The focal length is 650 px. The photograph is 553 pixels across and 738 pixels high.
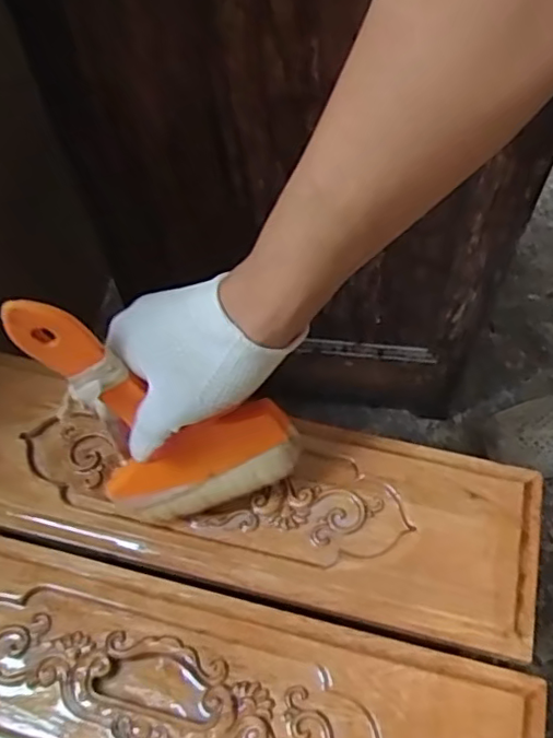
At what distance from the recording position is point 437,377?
2.497ft

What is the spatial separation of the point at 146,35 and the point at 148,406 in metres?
0.268

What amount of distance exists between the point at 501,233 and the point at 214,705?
0.427 meters

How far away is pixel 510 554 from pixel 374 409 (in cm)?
43.0

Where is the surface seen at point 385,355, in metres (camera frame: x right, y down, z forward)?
(0.125, -0.015, 0.742)

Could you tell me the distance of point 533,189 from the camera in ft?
1.665

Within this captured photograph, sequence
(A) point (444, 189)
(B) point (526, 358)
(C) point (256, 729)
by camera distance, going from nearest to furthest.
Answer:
(A) point (444, 189)
(C) point (256, 729)
(B) point (526, 358)

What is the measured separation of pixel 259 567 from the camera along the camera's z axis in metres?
0.444

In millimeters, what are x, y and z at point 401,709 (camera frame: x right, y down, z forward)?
(77, 208, 394)

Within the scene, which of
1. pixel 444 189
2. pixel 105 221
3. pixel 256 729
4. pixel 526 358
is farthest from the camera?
pixel 526 358

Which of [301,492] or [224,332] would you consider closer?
[224,332]

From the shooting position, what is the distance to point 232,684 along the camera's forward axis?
410 millimetres

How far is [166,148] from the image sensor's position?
54.2 cm

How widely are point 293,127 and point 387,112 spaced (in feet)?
0.750

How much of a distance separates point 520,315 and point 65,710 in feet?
2.529

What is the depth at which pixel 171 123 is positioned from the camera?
0.520 m

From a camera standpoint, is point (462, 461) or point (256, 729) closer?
point (256, 729)

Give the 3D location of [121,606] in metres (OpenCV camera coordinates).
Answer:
(-0.102, 0.158, 0.438)

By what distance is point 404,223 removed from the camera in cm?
33.1

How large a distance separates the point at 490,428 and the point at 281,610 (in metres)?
0.451

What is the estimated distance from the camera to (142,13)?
441mm

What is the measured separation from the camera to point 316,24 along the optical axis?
434 millimetres

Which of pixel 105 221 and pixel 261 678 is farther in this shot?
pixel 105 221
